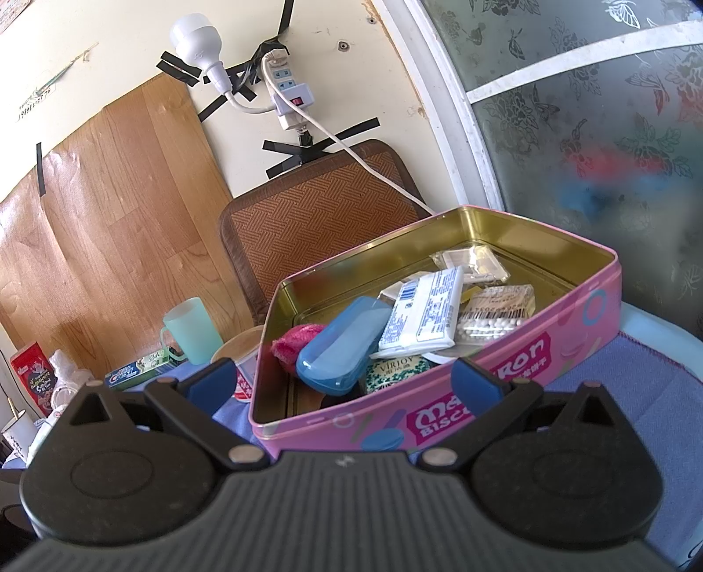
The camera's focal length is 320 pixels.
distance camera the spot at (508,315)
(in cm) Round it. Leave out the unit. 23
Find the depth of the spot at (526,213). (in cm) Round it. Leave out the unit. 51
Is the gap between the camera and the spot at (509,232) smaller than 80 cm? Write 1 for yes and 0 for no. 1
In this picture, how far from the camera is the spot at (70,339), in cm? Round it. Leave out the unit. 56
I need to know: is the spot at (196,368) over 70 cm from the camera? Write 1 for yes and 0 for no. 0
